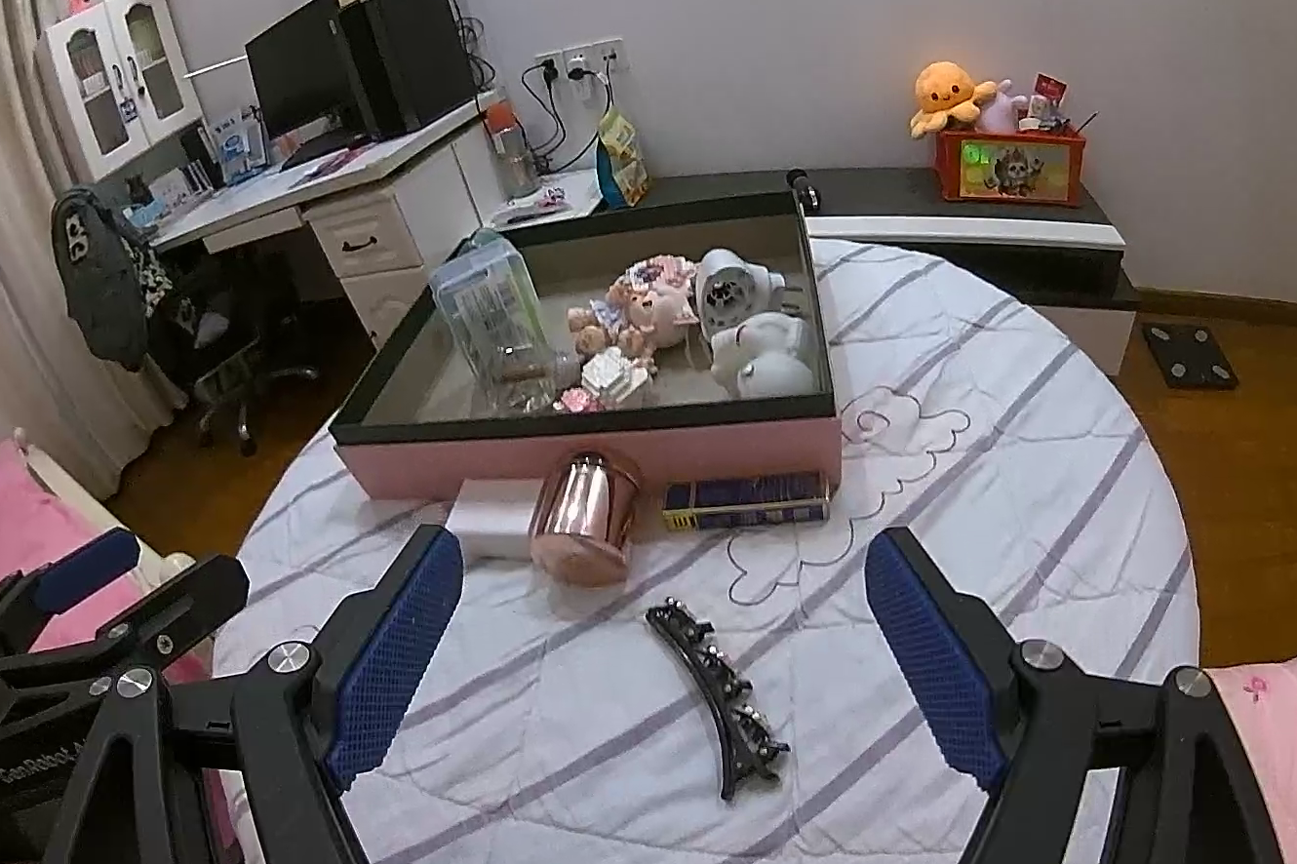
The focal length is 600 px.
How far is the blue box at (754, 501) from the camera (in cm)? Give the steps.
Actual size ≈ 8.0 cm
Edges: (661, 509), (832, 495)
Apparent size = √((832 − 661)² + (509 − 495)²) = 172 px
Depth = focal length × actual size ÷ apparent size = 600 × 8.0 ÷ 172 = 27.9 cm
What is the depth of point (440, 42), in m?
1.256
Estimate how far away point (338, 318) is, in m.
2.205
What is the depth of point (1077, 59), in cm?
99.5
